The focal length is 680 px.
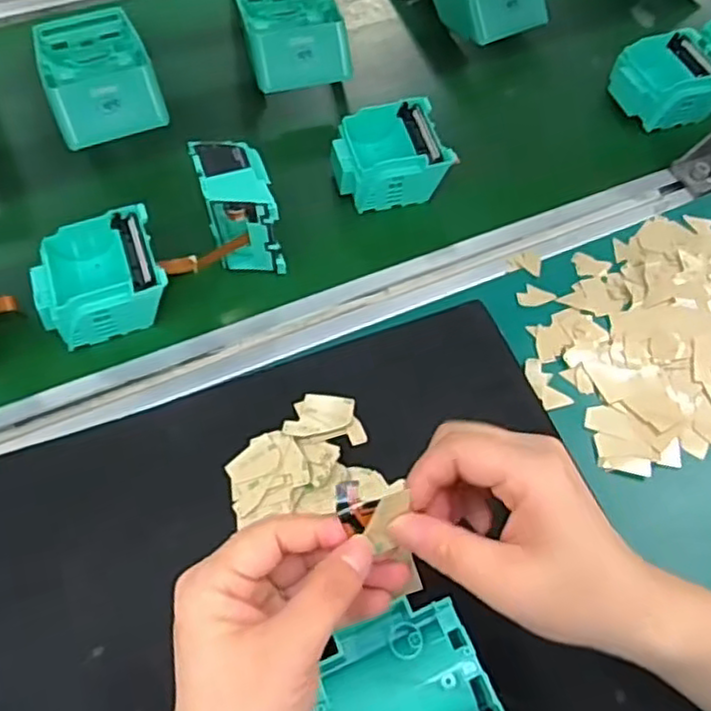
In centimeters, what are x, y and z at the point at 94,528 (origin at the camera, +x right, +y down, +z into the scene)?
(-13.8, 9.0, 37.5)

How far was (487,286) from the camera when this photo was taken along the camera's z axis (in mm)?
462

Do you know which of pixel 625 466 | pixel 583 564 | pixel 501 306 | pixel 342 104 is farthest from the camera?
pixel 342 104

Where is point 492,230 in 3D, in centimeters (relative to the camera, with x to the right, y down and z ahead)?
(10.1, -9.4, 48.9)

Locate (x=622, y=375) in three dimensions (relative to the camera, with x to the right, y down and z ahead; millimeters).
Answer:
(169, 11, 428)

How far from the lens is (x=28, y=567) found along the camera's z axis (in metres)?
0.36

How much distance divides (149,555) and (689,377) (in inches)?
13.26

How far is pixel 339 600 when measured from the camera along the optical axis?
258 millimetres

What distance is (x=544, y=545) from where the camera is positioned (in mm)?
266

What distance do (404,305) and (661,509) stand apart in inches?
7.75

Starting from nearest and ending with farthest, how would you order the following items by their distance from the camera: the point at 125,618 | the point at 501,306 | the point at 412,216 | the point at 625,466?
the point at 125,618 < the point at 625,466 < the point at 501,306 < the point at 412,216

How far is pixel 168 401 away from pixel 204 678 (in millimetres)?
186

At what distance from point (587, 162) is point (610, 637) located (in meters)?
0.37

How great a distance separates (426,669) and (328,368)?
17.8cm

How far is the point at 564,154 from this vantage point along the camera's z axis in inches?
20.74

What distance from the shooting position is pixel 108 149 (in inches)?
20.82

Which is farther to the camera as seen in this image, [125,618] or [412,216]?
[412,216]

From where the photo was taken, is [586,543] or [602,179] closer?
[586,543]

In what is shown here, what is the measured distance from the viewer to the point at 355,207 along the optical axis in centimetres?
50.3

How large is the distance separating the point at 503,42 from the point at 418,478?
1.562 feet

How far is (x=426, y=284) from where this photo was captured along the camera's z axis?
0.47m

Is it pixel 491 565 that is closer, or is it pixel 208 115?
pixel 491 565

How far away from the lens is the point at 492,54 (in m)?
0.60
